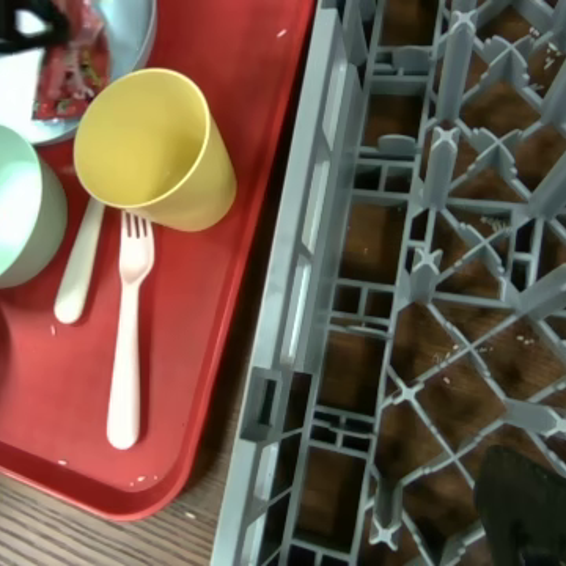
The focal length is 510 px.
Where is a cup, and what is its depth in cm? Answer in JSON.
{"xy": [153, 165], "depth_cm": 31.6}
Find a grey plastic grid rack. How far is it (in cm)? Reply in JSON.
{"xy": [327, 164], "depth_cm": 24.7}
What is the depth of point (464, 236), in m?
0.27
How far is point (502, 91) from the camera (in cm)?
28.4
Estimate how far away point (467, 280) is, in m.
0.27
